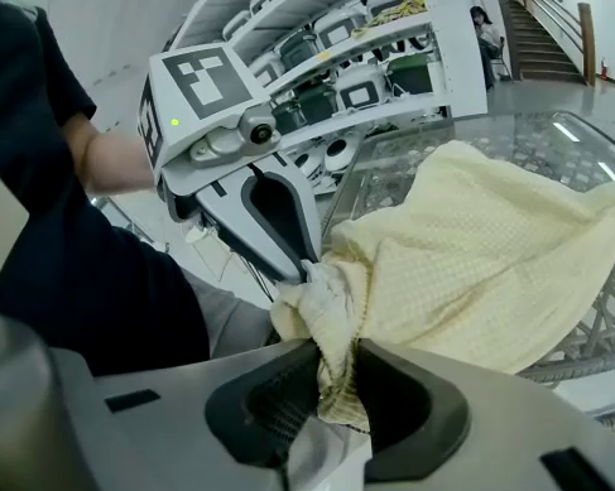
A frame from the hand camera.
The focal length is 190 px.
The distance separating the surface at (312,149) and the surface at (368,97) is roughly 74.7 cm.
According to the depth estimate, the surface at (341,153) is 134.6 cm from the camera.
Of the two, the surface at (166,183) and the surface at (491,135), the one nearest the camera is the surface at (166,183).
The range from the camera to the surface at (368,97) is 93.5 cm.
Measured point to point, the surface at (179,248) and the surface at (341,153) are 170.9 cm apart.
